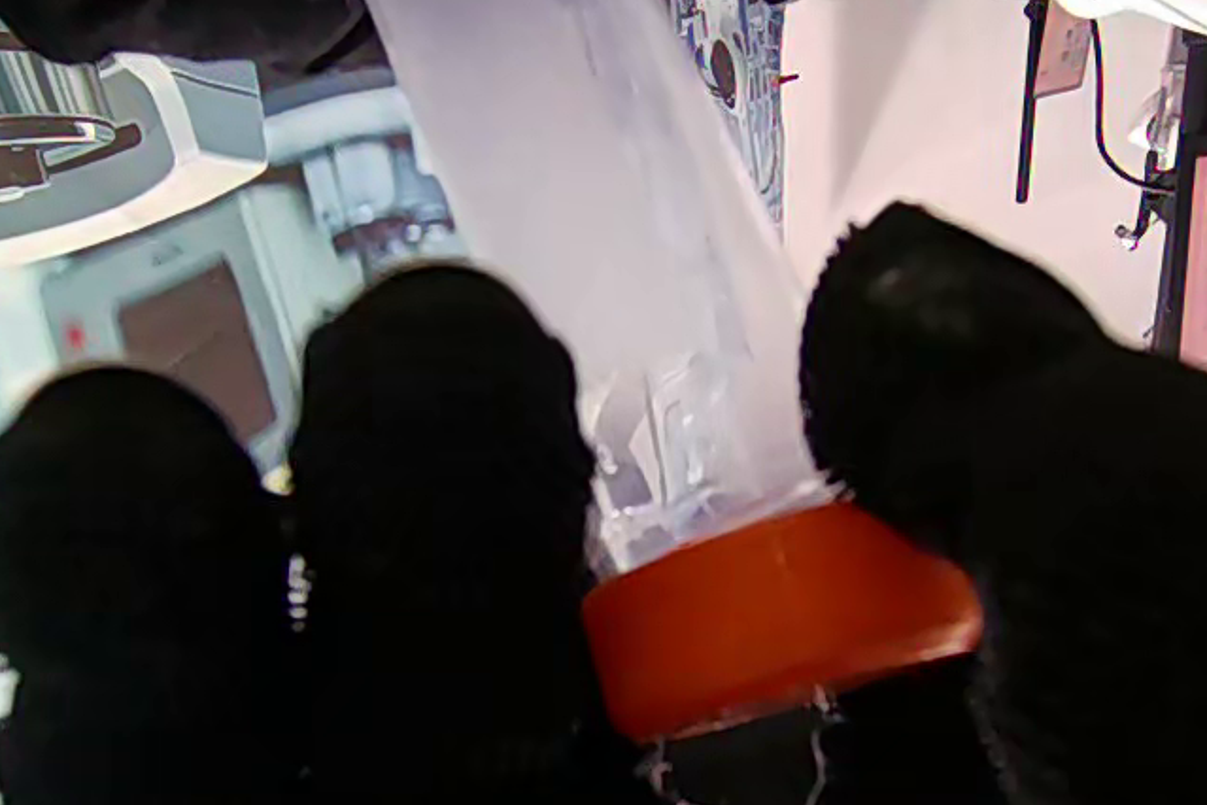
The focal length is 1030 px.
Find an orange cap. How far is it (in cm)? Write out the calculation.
Location: (803, 603)
Endpoints: (751, 523), (808, 702)
Span in the image = sqrt((808 - 751)**2 + (702 - 523)**2) = 188 px
Real span ~ 1.6 cm
Distance = focal length * real span / span in the image = 1030 * 1.6 / 188 = 8.8 cm
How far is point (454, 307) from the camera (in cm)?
9.3
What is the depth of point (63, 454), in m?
0.081
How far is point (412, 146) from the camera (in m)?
1.278
